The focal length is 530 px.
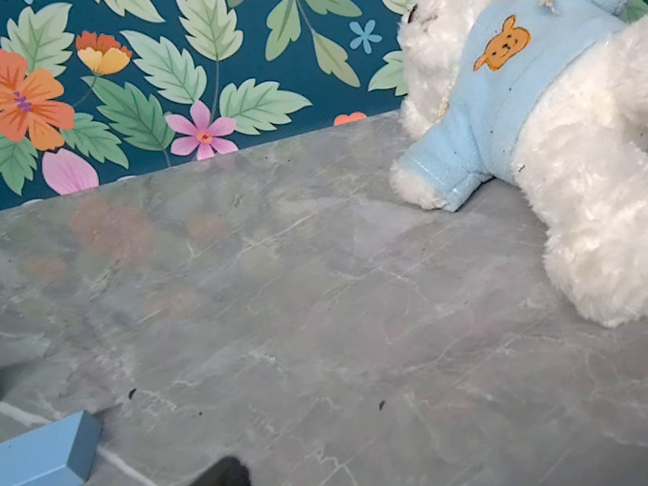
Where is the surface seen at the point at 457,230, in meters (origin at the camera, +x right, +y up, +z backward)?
(0.084, 0.007, -0.324)

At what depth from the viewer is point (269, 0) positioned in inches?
17.74

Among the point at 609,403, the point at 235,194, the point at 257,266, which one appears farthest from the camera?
the point at 235,194

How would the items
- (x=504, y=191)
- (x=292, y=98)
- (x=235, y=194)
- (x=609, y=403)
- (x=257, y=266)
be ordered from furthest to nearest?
1. (x=292, y=98)
2. (x=235, y=194)
3. (x=257, y=266)
4. (x=504, y=191)
5. (x=609, y=403)

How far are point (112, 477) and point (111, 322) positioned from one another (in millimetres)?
110

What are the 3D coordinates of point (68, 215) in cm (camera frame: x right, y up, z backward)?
(-19.9, 2.5, -52.1)

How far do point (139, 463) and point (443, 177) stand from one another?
20.8 cm

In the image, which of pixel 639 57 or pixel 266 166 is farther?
pixel 266 166

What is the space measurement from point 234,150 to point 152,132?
0.224ft

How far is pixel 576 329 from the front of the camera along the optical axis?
0.788 feet

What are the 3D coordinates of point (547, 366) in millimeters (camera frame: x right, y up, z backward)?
(103, -54, -233)

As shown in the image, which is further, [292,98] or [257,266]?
[292,98]

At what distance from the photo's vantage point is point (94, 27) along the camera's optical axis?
48.3 centimetres

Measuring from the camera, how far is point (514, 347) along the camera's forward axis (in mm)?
247

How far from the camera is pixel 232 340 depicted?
12.86 inches

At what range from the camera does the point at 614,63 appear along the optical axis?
9.45 inches

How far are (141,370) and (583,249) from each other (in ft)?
0.811

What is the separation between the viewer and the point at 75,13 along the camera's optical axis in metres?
0.480

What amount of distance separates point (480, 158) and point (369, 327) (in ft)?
0.390

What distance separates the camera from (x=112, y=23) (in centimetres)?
48.0

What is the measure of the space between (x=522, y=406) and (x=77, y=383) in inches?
9.67

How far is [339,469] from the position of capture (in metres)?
0.242

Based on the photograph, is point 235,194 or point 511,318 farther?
point 235,194
